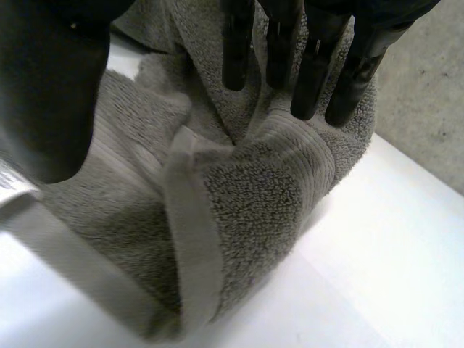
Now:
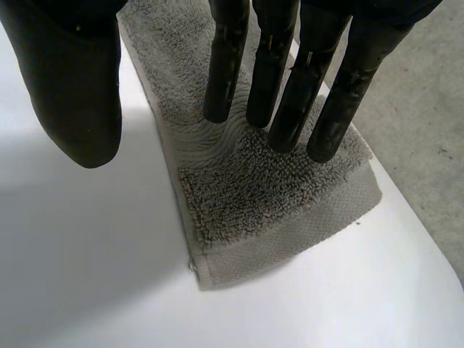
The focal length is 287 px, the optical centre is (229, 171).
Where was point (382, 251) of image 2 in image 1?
out of view
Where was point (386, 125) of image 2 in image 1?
out of view
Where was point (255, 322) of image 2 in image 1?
out of view
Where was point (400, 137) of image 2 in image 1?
out of view
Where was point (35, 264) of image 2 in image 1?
out of view
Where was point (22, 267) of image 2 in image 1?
out of view
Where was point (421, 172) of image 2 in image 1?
out of view
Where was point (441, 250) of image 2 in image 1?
out of view
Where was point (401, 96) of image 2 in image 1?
out of view
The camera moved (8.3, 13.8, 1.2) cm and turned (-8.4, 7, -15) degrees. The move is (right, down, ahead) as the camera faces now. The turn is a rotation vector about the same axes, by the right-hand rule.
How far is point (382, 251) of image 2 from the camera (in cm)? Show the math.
Same point in image 1: out of view, so can't triangulate
Estimated depth ≈ 44.3 cm
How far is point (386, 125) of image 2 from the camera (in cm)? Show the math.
Same point in image 1: out of view, so can't triangulate
Estimated depth ≈ 60.6 cm
